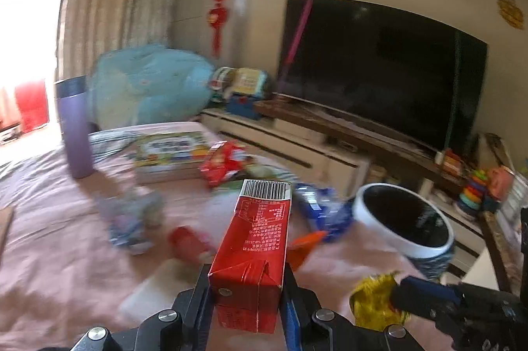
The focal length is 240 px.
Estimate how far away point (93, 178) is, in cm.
39.8
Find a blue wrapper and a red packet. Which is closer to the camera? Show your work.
Blue wrapper: pixel (328, 213), depth ≈ 31.6 cm
Red packet: pixel (246, 273), depth ≈ 9.3 cm
Compare the depths: 9.3 < 31.6
Closer to the camera: red packet
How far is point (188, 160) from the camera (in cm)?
42.9
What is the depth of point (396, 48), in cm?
86.1
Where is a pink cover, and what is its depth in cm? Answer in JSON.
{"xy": [61, 282], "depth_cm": 21.2}
